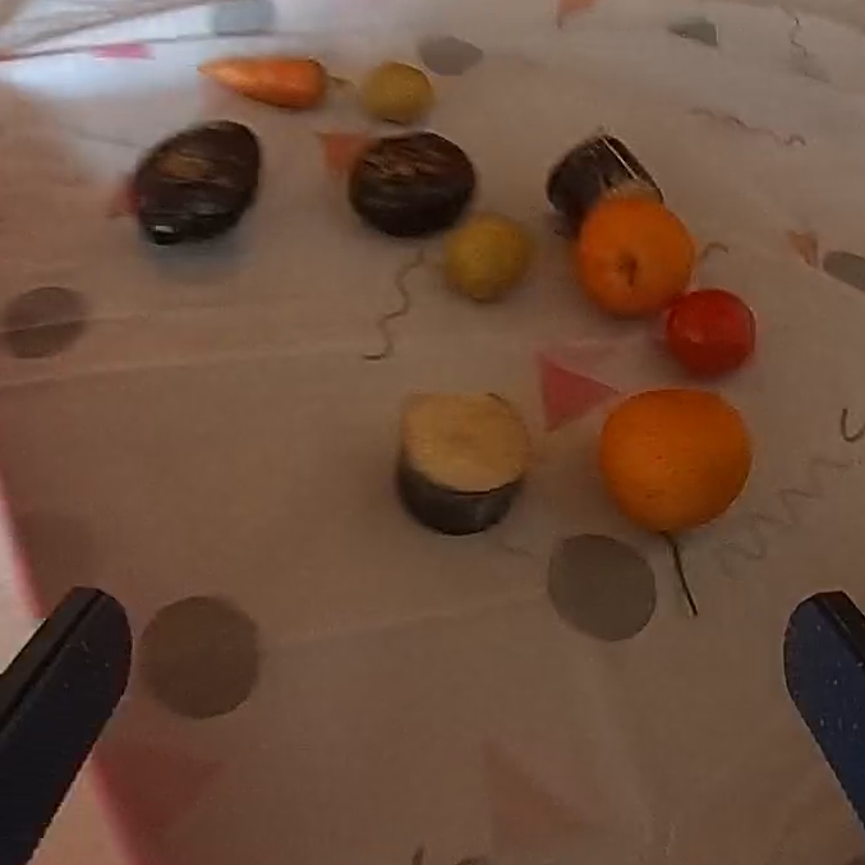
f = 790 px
**Which one is deeper in the image, the large orange or the carrot?**
the carrot

**Could you tell me whether the large orange would fit into a gap 10 cm wide? Reply YES or NO.**
YES

**Could you figure out which of the red tomato and the patterned tablecloth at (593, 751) is farther away?**
the red tomato

**Can you measure the patterned tablecloth to the cut dark-skinned chunk at (464, 460) (cm)?**
7.8 cm

